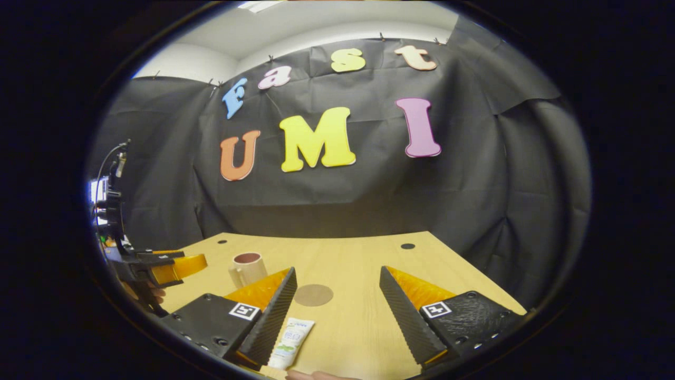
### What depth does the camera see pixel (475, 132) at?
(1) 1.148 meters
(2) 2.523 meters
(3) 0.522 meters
3

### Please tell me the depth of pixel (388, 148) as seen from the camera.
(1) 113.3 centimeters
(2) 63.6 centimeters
2

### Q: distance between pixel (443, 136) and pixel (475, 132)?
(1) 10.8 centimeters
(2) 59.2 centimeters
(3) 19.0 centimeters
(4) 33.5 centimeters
3

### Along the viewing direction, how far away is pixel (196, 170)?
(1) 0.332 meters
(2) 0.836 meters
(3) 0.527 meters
2

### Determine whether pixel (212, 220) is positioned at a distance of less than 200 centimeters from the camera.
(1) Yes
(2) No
1

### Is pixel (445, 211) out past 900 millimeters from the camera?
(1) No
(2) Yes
1

